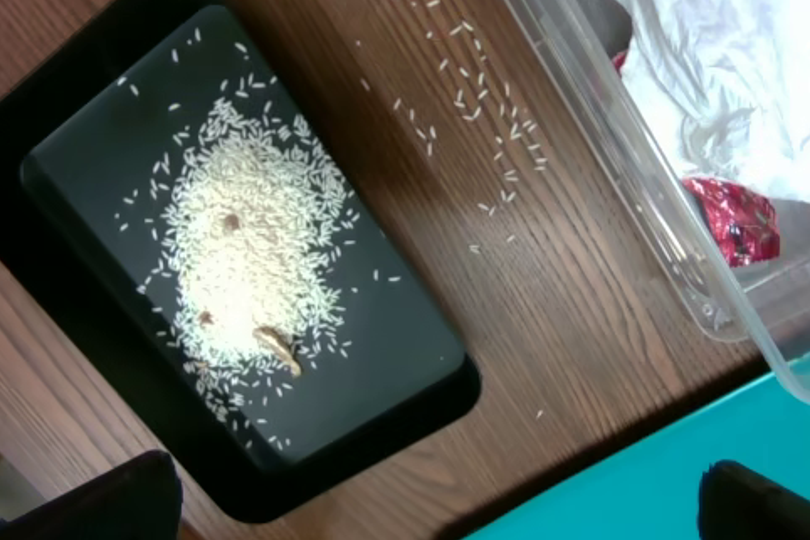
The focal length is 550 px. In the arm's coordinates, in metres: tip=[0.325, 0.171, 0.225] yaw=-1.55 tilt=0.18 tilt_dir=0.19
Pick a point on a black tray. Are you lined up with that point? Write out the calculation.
Black tray: pixel (42, 167)
Where the gripper would land: (454, 238)
Offset right in the picture ~ -0.242 m
Offset up in the picture ~ 0.037 m
Picture right, in the arm's axes = (cos(yaw), sin(yaw)) = (cos(-1.55), sin(-1.55)) = (0.021, -1.000)
Picture up, in the arm's axes = (-sin(yaw), cos(yaw)) = (1.000, 0.021)
Move = offset right * picture right + offset up * picture up = -0.242 * (0.021, -1.000) + 0.037 * (1.000, 0.021) = (0.032, 0.243) m
New position = tip + move = (0.325, 0.171) + (0.032, 0.243) = (0.357, 0.414) m
Distance to move = sqrt(0.032**2 + 0.243**2) = 0.245 m
Lined up (within 0.02 m)? 0.245 >= 0.02, so no
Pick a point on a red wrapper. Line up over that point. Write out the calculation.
Red wrapper: pixel (740, 212)
Where the gripper would land: (454, 238)
Offset right in the picture ~ 0.149 m
Offset up in the picture ~ 0.022 m
Picture right, in the arm's axes = (cos(yaw), sin(yaw)) = (cos(-1.55), sin(-1.55)) = (0.021, -1.000)
Picture up, in the arm's axes = (-sin(yaw), cos(yaw)) = (1.000, 0.021)
Move = offset right * picture right + offset up * picture up = 0.149 * (0.021, -1.000) + 0.022 * (1.000, 0.021) = (0.025, -0.149) m
New position = tip + move = (0.325, 0.171) + (0.025, -0.149) = (0.350, 0.022) m
Distance to move = sqrt(0.025**2 + (-0.149)**2) = 0.151 m
Lined up before moving (within 0.02 m)? 0.151 >= 0.02, so no
